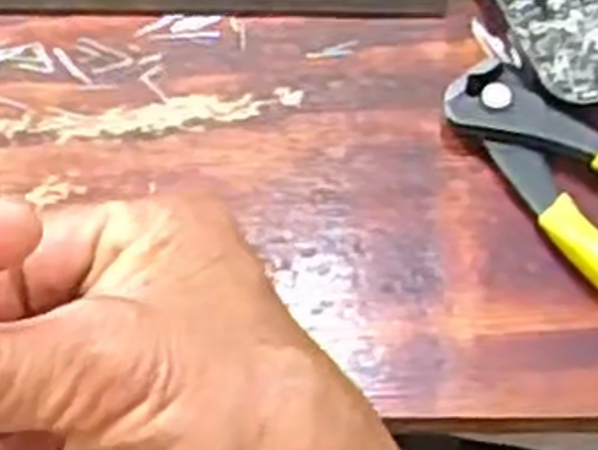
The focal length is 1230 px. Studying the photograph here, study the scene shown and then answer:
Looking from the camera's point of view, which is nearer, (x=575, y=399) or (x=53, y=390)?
(x=53, y=390)

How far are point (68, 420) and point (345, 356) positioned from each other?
0.518ft

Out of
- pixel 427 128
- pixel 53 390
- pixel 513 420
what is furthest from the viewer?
pixel 427 128

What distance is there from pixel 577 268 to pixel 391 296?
0.06m

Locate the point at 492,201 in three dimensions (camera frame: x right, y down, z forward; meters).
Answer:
(0.063, -0.008, 0.403)

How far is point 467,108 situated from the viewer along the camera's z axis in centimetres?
40.8

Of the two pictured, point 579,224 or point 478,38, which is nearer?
point 579,224

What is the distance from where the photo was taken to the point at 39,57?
0.42 m

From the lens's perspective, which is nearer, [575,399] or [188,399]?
[188,399]

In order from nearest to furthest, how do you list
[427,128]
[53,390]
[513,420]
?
[53,390], [513,420], [427,128]

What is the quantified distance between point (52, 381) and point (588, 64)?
0.817ft

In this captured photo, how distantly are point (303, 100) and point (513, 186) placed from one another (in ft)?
0.25

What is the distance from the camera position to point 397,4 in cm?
44.1

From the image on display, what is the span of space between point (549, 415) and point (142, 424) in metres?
0.17

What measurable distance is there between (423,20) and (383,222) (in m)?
0.08

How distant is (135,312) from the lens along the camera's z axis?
24.6cm

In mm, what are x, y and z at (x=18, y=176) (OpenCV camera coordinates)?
(-92, -16, 403)

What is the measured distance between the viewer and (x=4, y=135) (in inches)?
16.17

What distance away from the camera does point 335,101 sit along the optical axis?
1.381 ft

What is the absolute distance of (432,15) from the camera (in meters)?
0.44

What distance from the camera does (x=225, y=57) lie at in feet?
1.41

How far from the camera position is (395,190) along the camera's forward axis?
405 mm

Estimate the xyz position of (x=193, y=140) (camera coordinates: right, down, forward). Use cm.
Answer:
(-3.5, -2.8, 41.3)
